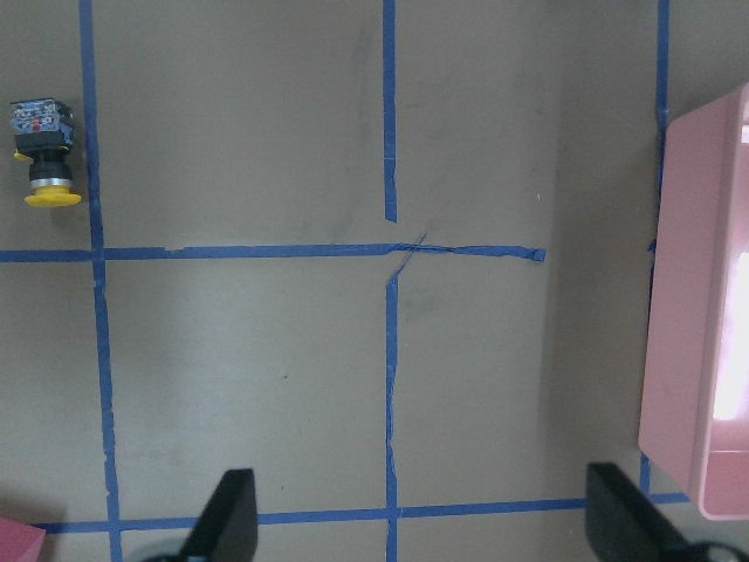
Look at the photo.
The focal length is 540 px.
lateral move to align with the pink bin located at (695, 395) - right 23.1 cm
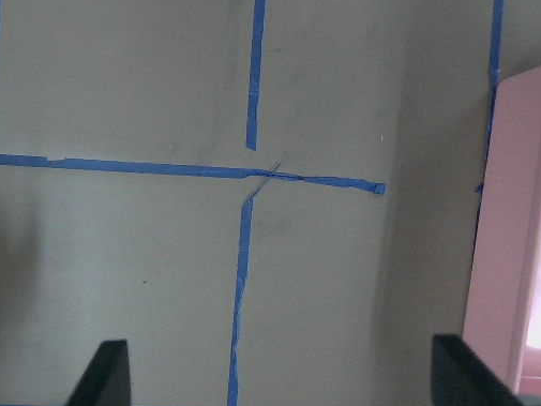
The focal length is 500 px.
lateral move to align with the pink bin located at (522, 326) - right 22.0 cm
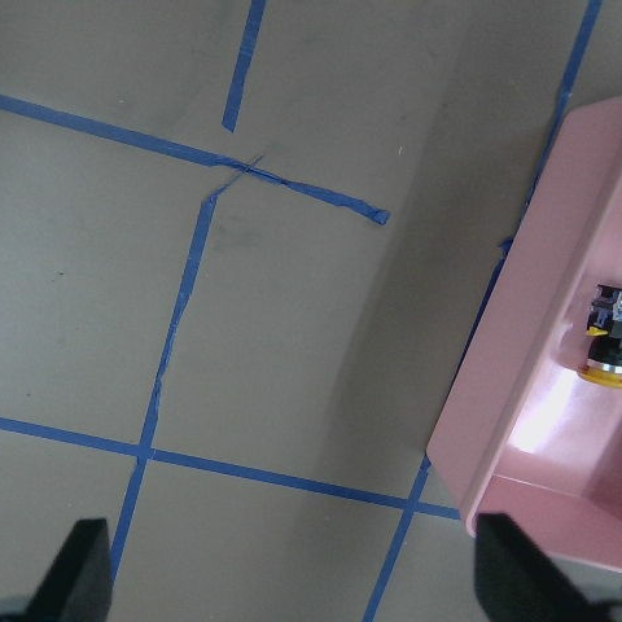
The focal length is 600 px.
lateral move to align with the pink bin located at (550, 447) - right 25.0 cm
